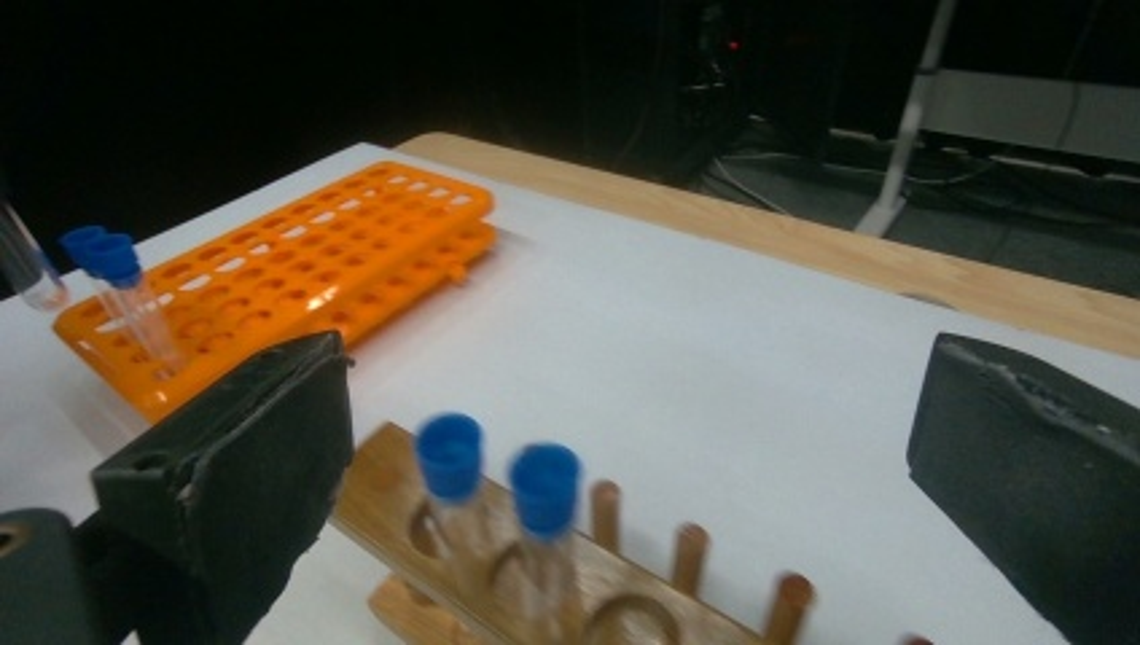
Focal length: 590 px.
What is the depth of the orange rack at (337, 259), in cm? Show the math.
Physical size ≈ 24.0 cm
Edges: (102, 378), (488, 194)
Apparent size = √((488 - 102)² + (378 - 194)²) = 428 px
Depth = focal length · physical size / apparent size = 590 · 24.0 / 428 = 33.1 cm
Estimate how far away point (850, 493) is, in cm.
25.9
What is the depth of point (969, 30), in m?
1.523
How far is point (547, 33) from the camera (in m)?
1.467
